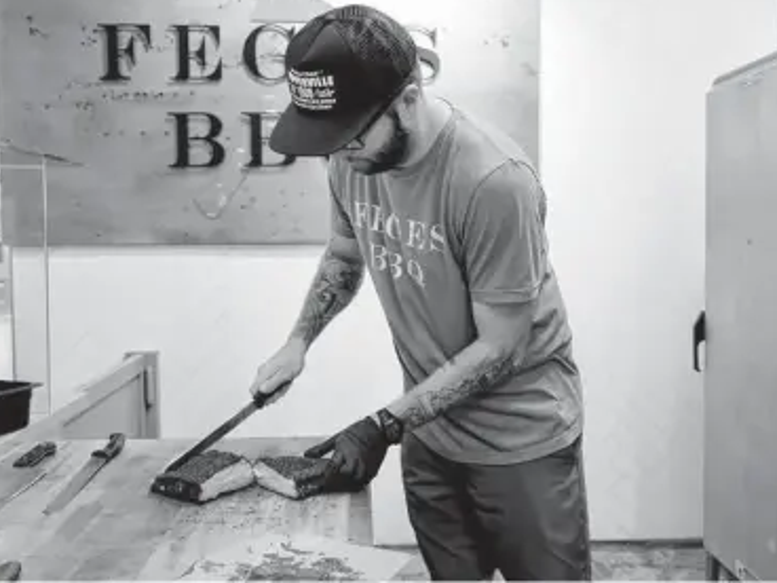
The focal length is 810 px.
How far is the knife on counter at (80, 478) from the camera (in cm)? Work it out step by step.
Edge pixels: (44, 513), (124, 434)
Real span ≈ 21.9 cm
Apparent span = √((124 − 44)² + (513 − 434)²) = 112 px
Depth = focal length × real span ÷ apparent span = 810 × 21.9 ÷ 112 = 158.4 cm
